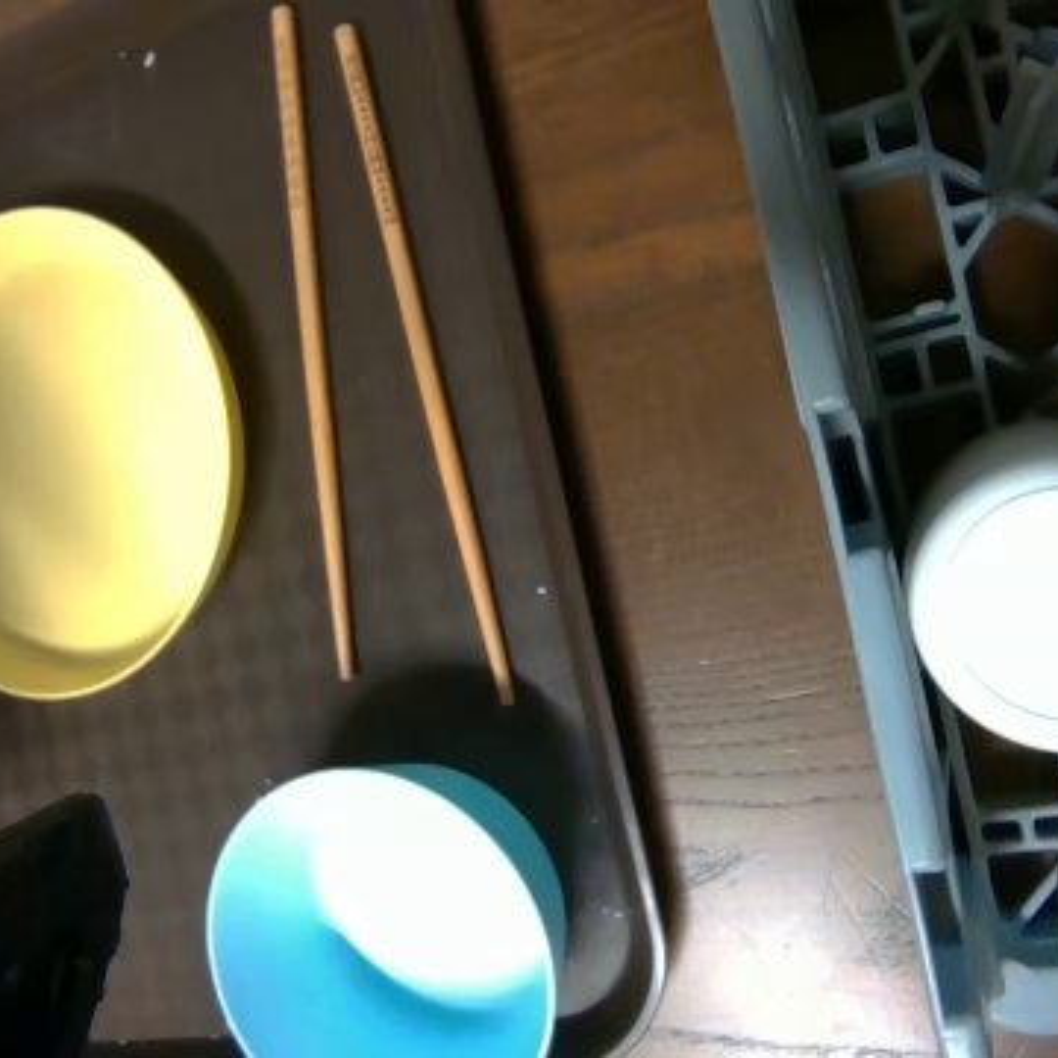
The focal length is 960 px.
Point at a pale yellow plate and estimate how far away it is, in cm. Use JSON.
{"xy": [48, 442], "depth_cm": 37.5}
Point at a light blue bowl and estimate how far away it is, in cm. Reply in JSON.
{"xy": [389, 927], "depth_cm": 33.9}
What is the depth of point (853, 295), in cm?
25.4
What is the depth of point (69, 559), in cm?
37.5
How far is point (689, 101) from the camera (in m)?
0.29
